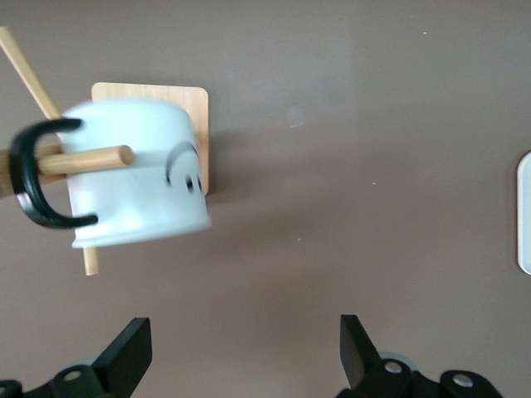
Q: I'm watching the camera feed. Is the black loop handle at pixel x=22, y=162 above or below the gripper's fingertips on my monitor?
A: Above
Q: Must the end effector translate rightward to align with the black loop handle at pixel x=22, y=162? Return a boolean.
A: False
